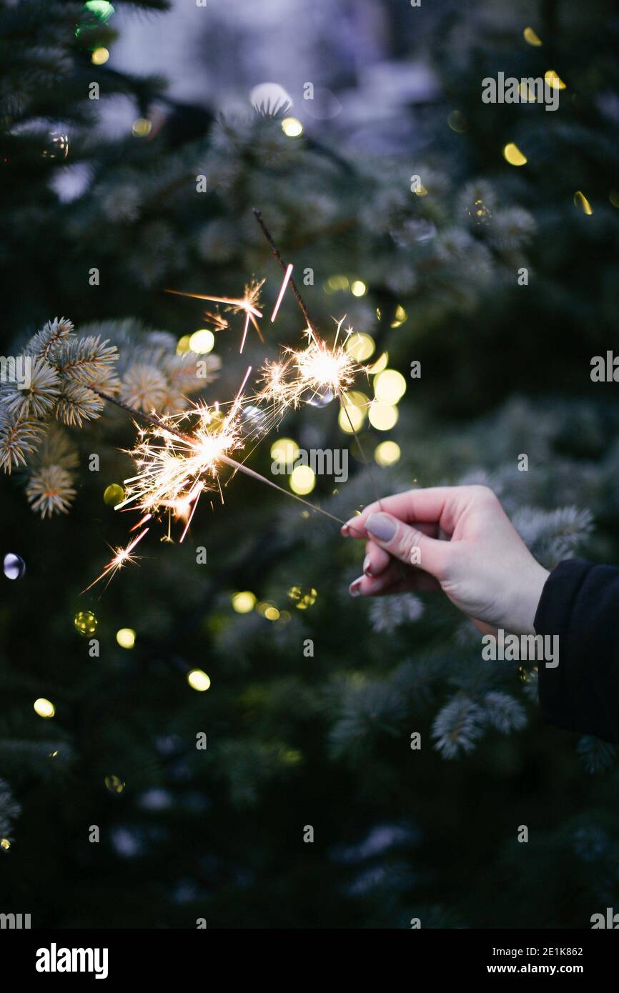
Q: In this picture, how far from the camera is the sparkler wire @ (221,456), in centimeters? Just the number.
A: 44.8
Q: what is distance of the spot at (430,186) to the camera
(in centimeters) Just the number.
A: 60.3
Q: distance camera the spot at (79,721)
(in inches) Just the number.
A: 22.2
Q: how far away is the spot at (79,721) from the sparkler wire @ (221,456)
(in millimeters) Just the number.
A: 253
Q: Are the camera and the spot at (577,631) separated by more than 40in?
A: Nope
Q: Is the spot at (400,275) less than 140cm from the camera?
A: Yep
